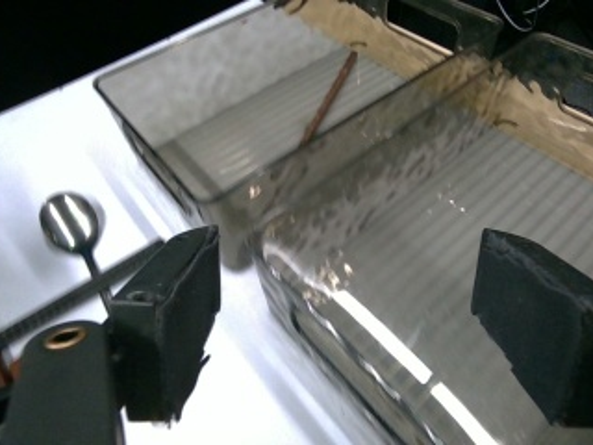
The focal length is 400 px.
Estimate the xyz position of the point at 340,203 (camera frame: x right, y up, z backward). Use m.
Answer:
(0.025, 0.011, -0.233)

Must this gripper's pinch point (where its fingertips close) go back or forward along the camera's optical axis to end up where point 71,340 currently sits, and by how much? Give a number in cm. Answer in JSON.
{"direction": "back", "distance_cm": 4.8}

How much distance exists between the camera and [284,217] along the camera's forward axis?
202mm

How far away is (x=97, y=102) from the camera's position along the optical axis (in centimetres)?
39.3

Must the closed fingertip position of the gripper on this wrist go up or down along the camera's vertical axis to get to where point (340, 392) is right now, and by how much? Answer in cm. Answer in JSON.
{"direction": "down", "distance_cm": 8.4}

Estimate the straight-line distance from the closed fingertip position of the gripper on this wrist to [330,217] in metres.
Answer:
0.124

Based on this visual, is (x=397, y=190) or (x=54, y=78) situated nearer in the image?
(x=397, y=190)

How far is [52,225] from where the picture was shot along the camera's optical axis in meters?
0.283

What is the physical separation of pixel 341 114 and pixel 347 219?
135mm

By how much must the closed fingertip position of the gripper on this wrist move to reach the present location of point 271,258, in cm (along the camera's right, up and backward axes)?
(-2.5, -1.3, -10.4)

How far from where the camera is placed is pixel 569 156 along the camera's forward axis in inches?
11.65

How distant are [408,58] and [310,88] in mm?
96

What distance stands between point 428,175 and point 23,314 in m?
0.295

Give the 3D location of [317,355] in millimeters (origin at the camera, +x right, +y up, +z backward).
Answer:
(11, -68, -206)

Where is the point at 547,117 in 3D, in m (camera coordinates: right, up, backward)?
(0.192, 0.080, -0.300)

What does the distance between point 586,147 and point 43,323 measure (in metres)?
0.391

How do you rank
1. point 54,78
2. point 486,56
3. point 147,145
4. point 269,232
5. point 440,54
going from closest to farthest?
point 269,232
point 147,145
point 486,56
point 440,54
point 54,78

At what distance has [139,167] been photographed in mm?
336

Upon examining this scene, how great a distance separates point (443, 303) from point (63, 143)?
341mm

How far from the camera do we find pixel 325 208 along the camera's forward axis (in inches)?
8.85

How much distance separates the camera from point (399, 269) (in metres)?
0.258

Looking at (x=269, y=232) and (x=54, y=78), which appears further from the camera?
(x=54, y=78)

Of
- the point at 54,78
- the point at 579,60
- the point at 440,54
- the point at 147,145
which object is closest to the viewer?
the point at 147,145

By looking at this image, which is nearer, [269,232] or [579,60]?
[269,232]

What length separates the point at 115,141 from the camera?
358 mm

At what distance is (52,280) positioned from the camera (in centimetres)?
27.8

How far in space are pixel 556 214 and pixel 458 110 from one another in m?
0.100
